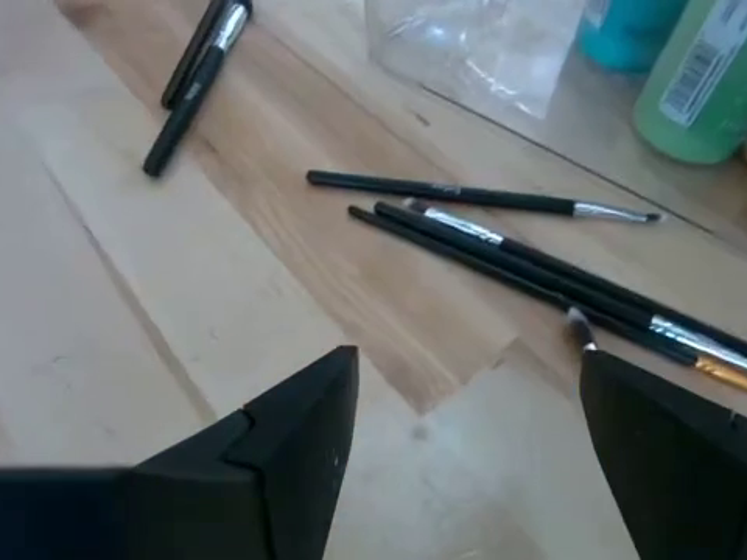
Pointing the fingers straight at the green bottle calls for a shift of 0.106 m to the right and 0.073 m up.
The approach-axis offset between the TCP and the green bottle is 0.106 m.
